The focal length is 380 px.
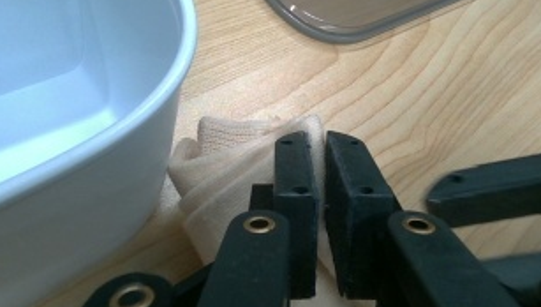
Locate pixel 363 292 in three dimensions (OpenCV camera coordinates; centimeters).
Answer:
(1.9, 2.8, 7.7)

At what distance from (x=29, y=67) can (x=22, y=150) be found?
0.029m

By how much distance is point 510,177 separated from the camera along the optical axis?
4.32 inches

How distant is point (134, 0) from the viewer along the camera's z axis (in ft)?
0.312

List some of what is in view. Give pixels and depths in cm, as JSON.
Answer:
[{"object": "cloth", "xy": [231, 164], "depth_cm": 10.4}]

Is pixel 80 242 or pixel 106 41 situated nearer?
pixel 80 242

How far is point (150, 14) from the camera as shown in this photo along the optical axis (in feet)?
0.297

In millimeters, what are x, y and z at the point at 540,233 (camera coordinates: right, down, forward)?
(127, 38, 177)

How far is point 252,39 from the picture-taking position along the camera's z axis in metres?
0.187

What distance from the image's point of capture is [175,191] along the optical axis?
0.458 feet

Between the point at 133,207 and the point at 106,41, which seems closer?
the point at 133,207

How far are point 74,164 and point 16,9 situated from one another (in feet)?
0.287

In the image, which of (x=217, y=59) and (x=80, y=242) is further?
(x=217, y=59)

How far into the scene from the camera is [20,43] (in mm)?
124

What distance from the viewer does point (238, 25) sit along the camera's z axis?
189 millimetres

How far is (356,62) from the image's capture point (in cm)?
20.0

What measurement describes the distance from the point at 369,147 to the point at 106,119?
0.111 metres

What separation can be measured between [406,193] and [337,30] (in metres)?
0.093
